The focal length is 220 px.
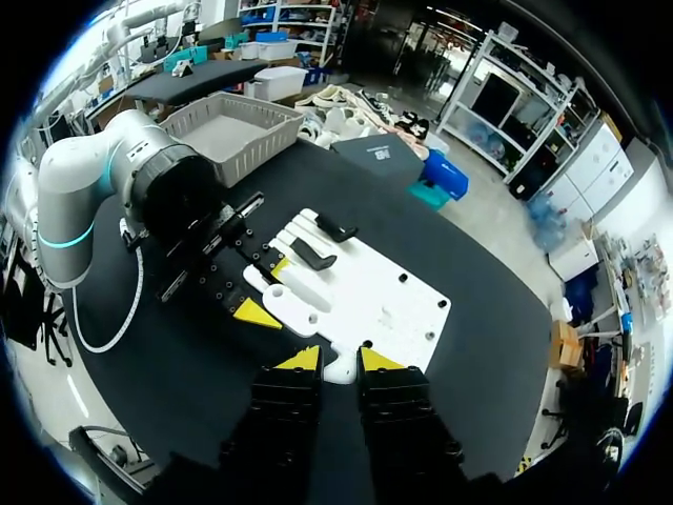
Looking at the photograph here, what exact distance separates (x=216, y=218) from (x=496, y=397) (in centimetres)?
50.2

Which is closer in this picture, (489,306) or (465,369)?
(465,369)

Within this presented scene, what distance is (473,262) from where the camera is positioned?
40.7 cm

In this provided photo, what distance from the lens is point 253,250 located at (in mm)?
177

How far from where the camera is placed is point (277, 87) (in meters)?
1.181

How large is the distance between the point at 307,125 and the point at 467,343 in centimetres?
91.4

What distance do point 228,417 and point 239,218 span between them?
0.816 feet

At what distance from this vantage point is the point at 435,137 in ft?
4.695

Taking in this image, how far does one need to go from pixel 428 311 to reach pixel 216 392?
0.333 metres

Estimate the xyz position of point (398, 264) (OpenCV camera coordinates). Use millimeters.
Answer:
(95, 0, 364)

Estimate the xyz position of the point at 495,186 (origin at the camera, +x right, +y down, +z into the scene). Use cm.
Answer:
(190.5, -95.7, 212.8)

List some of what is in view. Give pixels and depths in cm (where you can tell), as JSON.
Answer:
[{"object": "board", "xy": [389, 301], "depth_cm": 32.1}, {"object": "case", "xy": [289, 301], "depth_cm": 16.3}, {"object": "small white earbud", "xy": [339, 372]}]

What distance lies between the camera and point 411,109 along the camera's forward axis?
8.544 feet

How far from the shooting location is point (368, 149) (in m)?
0.712

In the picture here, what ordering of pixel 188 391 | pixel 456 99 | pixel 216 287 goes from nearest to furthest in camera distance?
1. pixel 216 287
2. pixel 188 391
3. pixel 456 99

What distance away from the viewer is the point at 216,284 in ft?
0.513

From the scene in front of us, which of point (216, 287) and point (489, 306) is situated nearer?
point (216, 287)

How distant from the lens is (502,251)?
1600 millimetres
